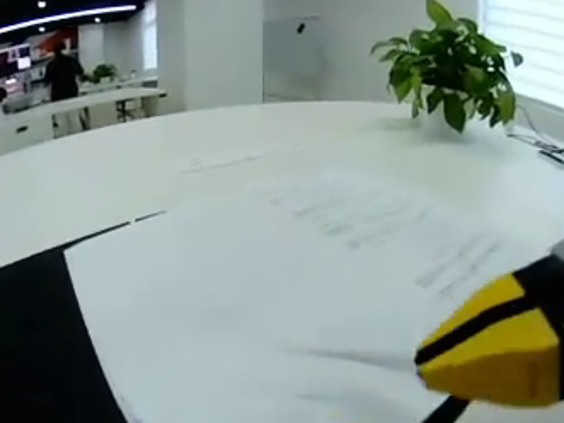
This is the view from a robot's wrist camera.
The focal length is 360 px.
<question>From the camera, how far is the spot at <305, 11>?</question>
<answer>325.5 centimetres</answer>
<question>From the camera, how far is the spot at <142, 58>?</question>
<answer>595.4 centimetres</answer>
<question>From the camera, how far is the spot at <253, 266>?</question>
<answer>25.5 centimetres</answer>
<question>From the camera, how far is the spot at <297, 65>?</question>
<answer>339.0 centimetres</answer>
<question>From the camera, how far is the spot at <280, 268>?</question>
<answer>25.3 centimetres</answer>
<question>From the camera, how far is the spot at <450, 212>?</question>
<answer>35.4 centimetres</answer>
